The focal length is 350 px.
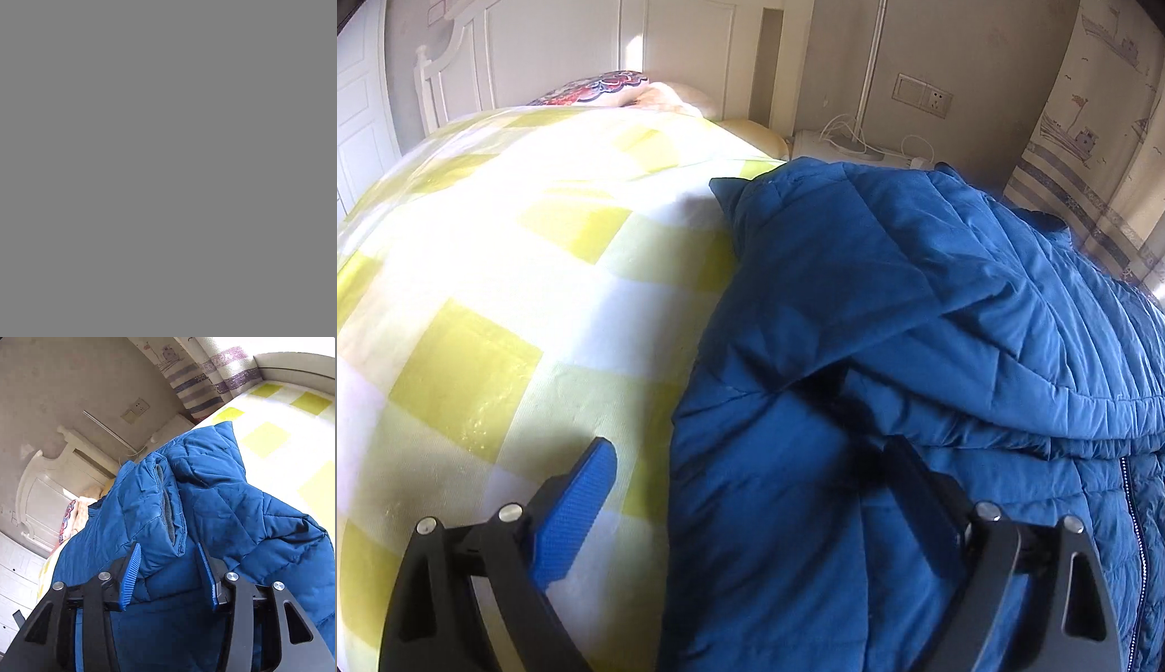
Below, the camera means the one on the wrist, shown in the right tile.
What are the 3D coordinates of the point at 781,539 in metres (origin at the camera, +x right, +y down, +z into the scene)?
(0.009, 0.059, 0.087)

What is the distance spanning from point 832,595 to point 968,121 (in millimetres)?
1152

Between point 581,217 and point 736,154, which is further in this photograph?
point 736,154

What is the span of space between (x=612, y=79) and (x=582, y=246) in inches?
27.67

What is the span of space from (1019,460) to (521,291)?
0.231 m

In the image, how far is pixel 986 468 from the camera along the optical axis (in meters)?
0.099

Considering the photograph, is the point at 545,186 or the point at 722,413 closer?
the point at 722,413

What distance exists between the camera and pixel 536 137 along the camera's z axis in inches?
7.50

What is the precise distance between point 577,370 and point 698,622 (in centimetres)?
11.2

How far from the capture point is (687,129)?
0.281 metres

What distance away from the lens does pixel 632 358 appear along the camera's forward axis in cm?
14.6

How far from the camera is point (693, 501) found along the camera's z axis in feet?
0.307

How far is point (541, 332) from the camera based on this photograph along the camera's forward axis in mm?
139

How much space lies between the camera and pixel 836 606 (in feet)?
0.241

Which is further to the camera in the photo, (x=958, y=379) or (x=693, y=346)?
(x=693, y=346)

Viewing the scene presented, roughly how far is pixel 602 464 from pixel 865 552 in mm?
88

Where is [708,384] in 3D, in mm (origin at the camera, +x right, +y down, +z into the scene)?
(-14, 16, 111)

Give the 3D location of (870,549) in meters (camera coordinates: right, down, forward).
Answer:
(0.037, 0.066, 0.088)

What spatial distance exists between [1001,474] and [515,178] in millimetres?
290

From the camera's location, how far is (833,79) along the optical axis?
735 millimetres

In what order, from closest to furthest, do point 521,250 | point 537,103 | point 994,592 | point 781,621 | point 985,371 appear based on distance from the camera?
point 994,592 → point 781,621 → point 985,371 → point 521,250 → point 537,103

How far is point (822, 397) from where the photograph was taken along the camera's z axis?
0.112 m

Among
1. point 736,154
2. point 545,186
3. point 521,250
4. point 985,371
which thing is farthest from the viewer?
point 736,154
